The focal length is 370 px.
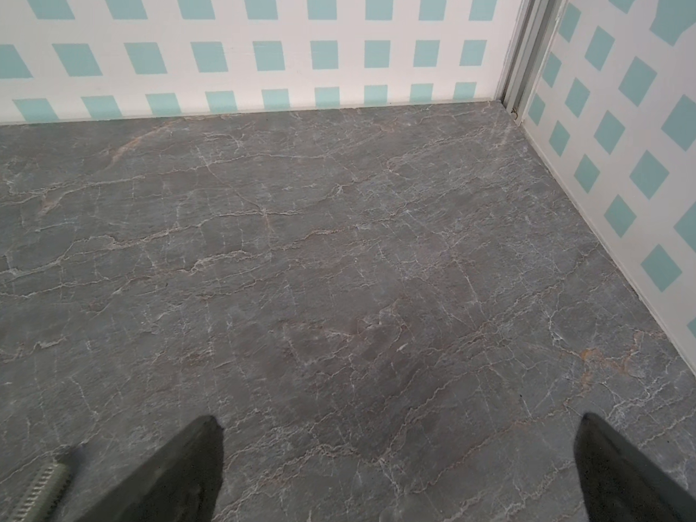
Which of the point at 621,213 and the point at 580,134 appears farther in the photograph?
the point at 580,134

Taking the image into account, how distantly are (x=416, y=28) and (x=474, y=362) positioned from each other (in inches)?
13.55

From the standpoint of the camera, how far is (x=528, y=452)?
0.208 m

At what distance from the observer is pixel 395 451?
0.697 ft

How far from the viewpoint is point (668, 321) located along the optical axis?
11.48 inches

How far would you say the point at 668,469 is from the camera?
0.198 m

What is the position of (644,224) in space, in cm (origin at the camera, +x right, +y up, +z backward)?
(27.2, 3.1, -29.9)

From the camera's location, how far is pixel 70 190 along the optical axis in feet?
1.103

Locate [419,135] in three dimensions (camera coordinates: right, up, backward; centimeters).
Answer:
(7.9, 12.9, -38.2)

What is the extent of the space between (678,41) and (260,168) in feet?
1.191

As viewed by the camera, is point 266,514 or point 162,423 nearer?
point 266,514

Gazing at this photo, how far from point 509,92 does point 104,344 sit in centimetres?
47.5

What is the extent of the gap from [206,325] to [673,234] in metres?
0.371

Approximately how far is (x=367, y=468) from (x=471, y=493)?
0.057 metres

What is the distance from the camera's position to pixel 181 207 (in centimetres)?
32.4

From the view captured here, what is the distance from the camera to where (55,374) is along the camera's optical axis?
9.71 inches

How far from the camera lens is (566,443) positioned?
0.209 meters

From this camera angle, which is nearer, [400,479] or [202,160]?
[400,479]

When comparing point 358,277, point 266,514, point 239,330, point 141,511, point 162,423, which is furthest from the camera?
point 358,277

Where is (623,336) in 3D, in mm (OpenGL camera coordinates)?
(201, -52, -245)

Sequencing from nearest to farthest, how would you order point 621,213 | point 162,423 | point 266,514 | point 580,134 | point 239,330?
point 266,514 → point 162,423 → point 239,330 → point 621,213 → point 580,134

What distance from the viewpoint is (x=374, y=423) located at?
0.222 meters

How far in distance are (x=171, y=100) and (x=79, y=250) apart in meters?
0.204
